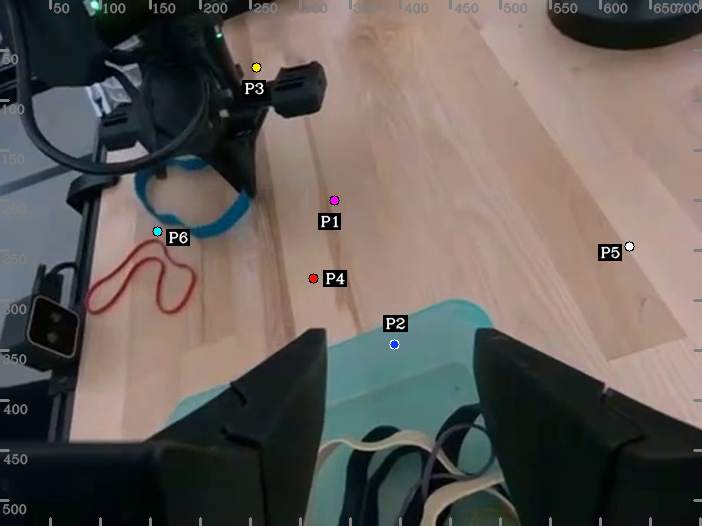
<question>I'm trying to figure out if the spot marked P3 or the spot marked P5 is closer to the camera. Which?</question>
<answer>The spot marked P5</answer>
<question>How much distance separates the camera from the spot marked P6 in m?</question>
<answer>0.437 m</answer>
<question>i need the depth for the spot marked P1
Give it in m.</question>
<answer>0.401 m</answer>
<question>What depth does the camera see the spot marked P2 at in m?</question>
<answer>0.298 m</answer>
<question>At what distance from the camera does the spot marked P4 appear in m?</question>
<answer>0.364 m</answer>
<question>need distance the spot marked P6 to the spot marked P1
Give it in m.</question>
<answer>0.171 m</answer>
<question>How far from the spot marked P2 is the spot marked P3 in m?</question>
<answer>0.388 m</answer>
